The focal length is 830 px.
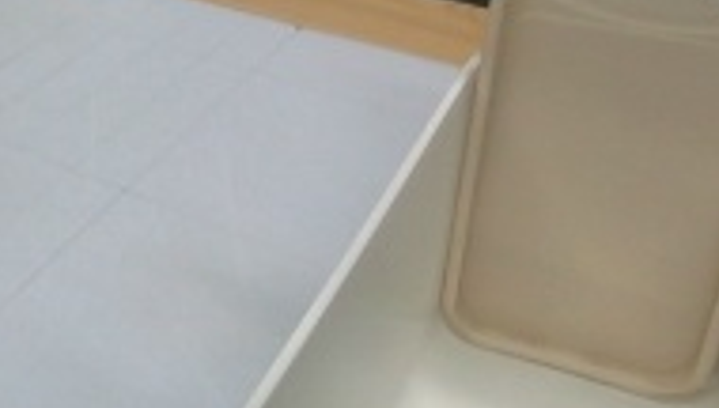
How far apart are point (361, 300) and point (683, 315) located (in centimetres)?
11.9

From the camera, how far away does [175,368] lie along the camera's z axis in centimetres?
27.4

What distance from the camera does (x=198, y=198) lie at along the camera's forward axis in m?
0.34

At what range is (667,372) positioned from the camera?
272 millimetres

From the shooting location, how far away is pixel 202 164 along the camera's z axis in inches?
13.86

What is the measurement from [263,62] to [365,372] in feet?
0.77

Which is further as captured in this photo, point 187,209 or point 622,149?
point 187,209

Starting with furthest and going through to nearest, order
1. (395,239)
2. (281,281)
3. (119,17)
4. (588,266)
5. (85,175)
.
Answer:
(119,17)
(85,175)
(281,281)
(588,266)
(395,239)

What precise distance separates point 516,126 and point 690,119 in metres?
0.05

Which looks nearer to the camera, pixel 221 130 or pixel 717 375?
pixel 717 375

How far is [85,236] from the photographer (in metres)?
0.32

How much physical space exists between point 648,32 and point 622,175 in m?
0.04

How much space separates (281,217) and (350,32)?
173 millimetres

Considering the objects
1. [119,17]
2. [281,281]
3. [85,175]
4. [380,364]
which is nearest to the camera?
[380,364]

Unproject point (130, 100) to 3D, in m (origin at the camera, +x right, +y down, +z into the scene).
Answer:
(-0.111, -0.050, 0.385)

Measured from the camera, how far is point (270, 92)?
0.39 metres

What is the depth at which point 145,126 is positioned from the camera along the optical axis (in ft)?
1.22

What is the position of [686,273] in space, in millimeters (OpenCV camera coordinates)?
(96, 20, 256)

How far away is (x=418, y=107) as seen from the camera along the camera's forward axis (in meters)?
0.39

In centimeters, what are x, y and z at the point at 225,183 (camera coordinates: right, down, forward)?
(-5.7, -0.9, 34.4)

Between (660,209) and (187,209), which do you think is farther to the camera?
(187,209)

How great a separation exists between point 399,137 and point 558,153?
0.416 feet

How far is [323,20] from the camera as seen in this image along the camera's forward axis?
47.7 cm
